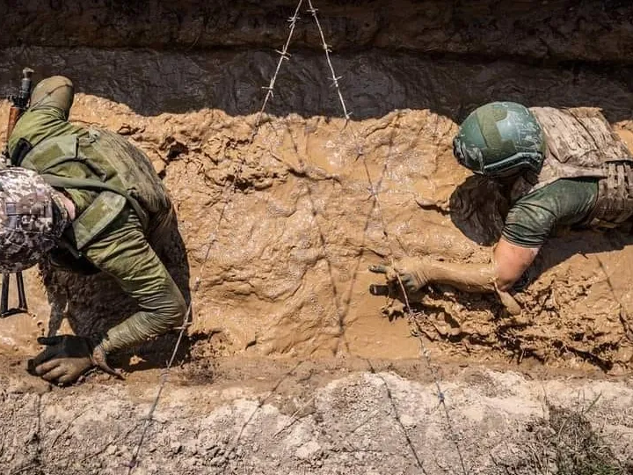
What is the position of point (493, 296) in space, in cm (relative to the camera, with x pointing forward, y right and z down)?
(422, 106, 36)

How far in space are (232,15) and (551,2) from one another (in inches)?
78.8

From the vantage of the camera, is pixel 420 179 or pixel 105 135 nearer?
pixel 105 135

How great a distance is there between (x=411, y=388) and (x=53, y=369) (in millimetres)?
1848

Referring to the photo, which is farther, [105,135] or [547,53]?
[547,53]

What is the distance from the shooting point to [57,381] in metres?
3.59

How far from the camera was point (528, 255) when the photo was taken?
13.3ft

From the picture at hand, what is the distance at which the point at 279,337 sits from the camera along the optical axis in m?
4.13

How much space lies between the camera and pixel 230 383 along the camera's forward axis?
3.68 meters

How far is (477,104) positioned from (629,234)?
4.14ft

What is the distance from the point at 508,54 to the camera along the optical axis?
464 centimetres

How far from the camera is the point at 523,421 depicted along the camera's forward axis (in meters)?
3.50

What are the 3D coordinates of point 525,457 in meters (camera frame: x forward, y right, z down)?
(3.39, 1.00, 1.06)

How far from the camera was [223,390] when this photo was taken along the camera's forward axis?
3.59m

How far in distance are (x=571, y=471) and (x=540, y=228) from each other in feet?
4.30

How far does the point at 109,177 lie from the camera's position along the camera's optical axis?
3.40 metres

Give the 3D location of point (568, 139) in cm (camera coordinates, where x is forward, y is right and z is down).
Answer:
(400, 143, -56)

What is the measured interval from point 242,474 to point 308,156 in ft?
6.58

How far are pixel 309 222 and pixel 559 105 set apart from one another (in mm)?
1885

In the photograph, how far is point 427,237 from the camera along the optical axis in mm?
4349
